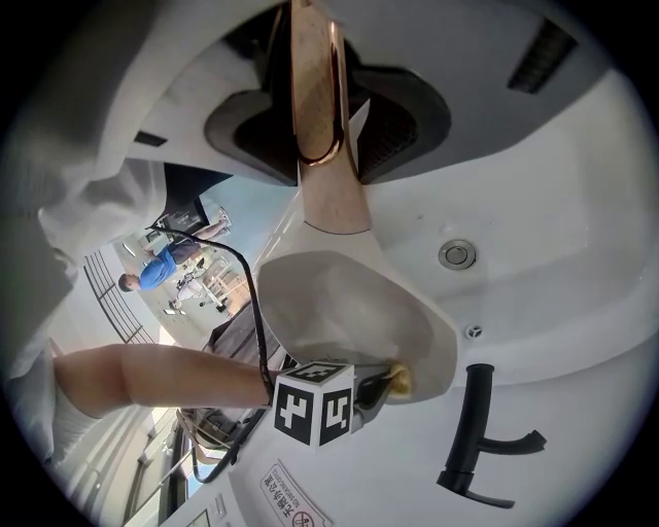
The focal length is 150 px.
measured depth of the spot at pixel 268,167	0.062m
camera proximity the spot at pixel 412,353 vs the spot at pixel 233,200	the spot at pixel 412,353
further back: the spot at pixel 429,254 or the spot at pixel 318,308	the spot at pixel 318,308
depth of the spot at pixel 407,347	0.228m
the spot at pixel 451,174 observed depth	0.150m
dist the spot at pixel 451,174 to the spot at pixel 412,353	0.273m
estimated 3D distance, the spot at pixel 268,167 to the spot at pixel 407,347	0.299m
